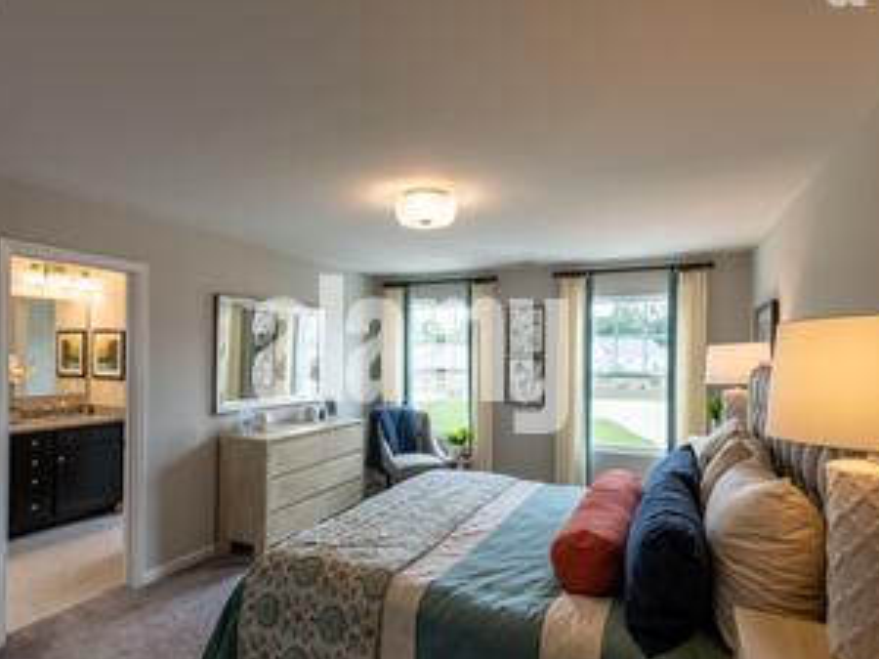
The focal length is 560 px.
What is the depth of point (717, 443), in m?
2.648
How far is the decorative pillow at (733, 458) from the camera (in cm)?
220.5
